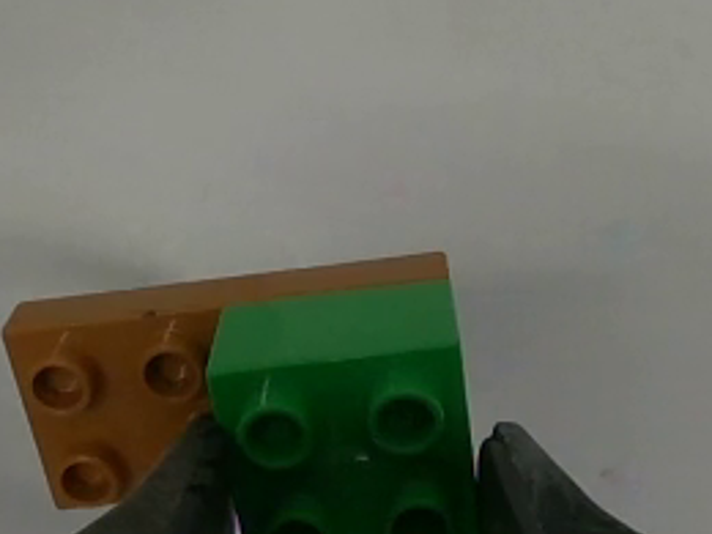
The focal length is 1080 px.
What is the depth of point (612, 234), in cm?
30.9
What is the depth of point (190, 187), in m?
0.372
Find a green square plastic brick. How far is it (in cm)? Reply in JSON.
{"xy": [335, 390], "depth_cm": 13.1}
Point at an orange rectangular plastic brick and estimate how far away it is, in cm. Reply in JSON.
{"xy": [108, 365], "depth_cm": 14.8}
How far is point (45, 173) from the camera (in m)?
0.401
